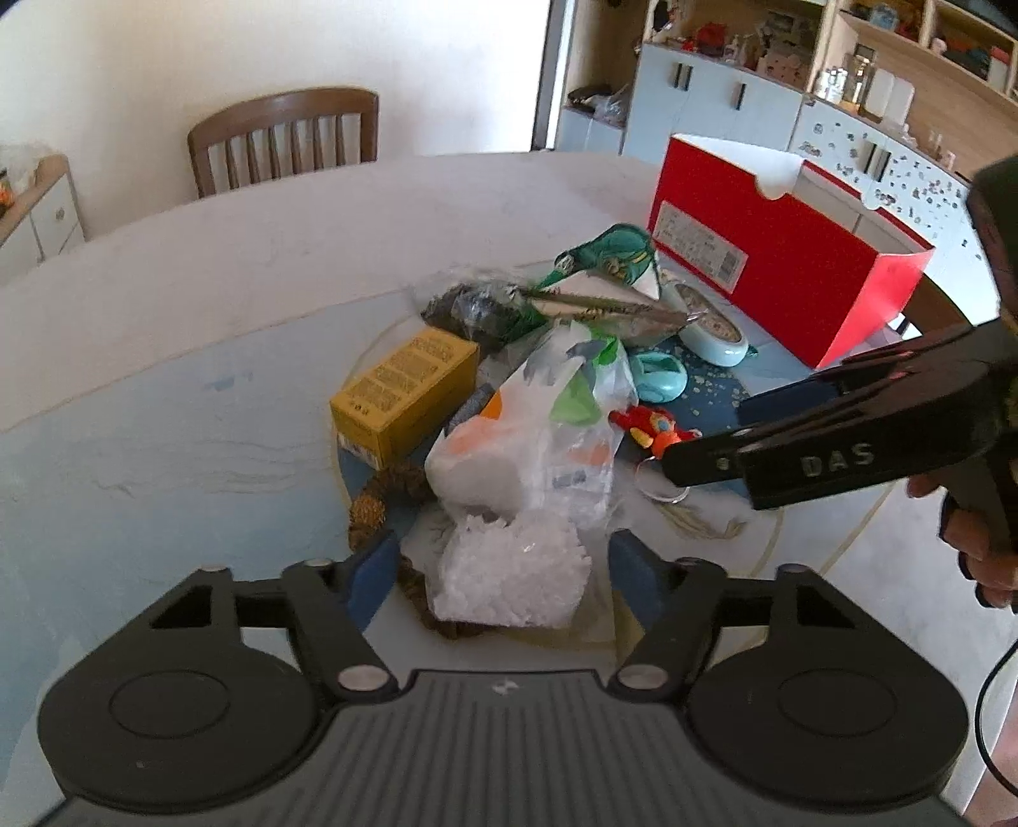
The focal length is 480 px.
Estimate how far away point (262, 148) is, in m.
0.869
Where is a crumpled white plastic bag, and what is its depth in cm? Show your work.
Position in the image: (509, 574)
Edges: (436, 569), (592, 569)
Size in the image = 592 - 436 = 156 px
Physical size: about 5.1 cm
Depth = focal length * physical size / size in the image = 480 * 5.1 / 156 = 15.7 cm
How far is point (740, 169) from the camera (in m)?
0.297
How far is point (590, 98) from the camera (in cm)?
245.1
